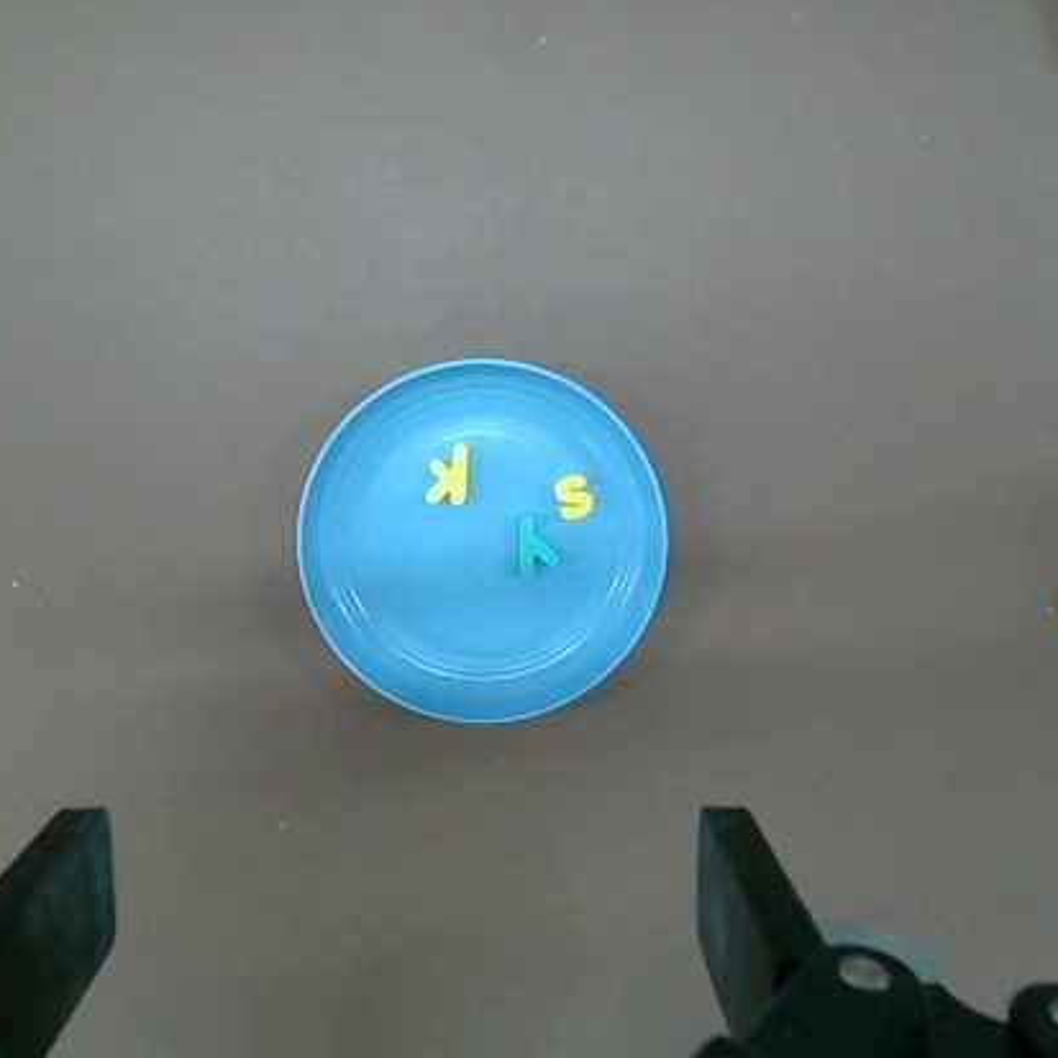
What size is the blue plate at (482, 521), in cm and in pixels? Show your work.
Actual size: about 19.6 cm
Opposite edges: (298, 540), (667, 540)
Apparent size = 667 - 298 = 369 px
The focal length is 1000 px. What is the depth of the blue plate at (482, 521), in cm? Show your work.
Depth = focal length * actual size / apparent size = 1000 * 19.6 / 369 = 53.1 cm
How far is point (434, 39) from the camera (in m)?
0.53
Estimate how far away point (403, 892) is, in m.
0.57
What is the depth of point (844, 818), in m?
0.57
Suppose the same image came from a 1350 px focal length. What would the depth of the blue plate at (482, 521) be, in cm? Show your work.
Depth = focal length * actual size / apparent size = 1350 * 19.6 / 369 = 71.7 cm
